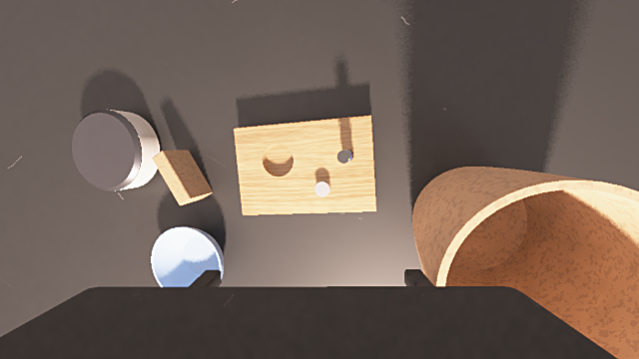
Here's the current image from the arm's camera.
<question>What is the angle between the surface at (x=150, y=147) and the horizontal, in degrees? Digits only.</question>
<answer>90</answer>
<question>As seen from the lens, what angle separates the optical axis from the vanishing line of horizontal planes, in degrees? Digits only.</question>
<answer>77</answer>
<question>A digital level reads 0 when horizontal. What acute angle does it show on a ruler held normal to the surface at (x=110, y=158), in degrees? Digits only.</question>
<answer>90</answer>
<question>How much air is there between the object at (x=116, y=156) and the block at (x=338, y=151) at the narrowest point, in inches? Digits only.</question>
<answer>3.9</answer>
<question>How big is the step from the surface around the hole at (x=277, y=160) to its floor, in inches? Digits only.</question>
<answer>0.4</answer>
